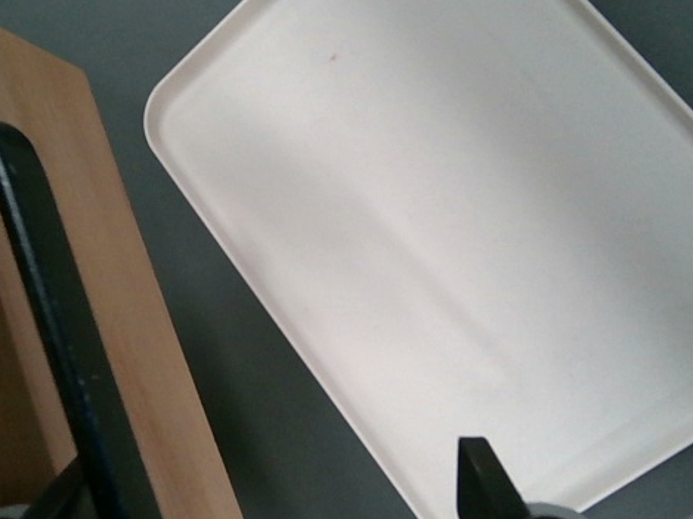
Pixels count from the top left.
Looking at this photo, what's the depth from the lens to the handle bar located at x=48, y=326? Roughly 11.3 cm from the viewpoint.
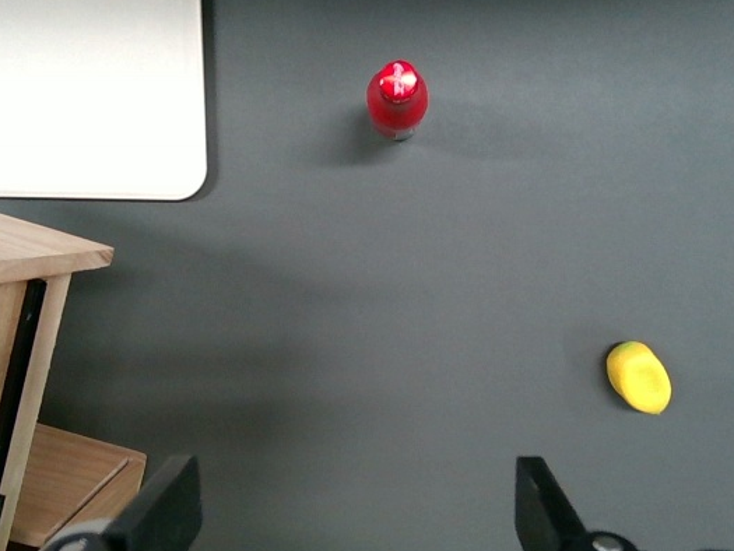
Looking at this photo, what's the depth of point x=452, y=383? Roughly 60.4 cm from the viewpoint.
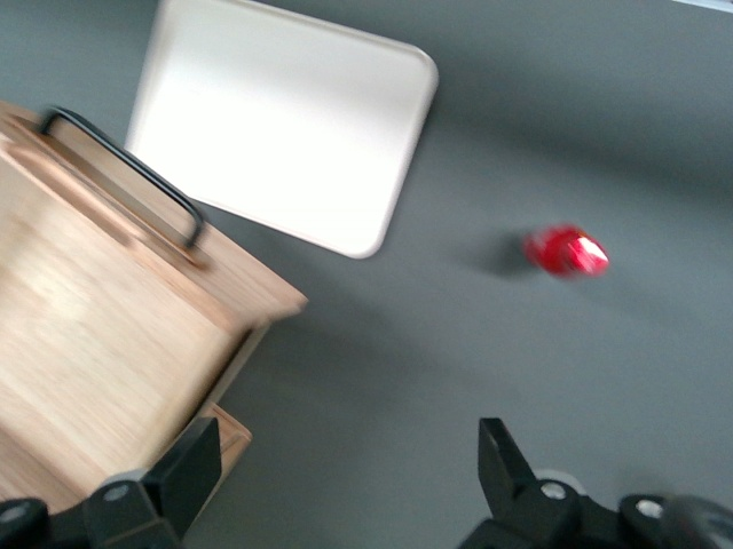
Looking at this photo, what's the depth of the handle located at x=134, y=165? Roughly 32.7 cm from the viewpoint.
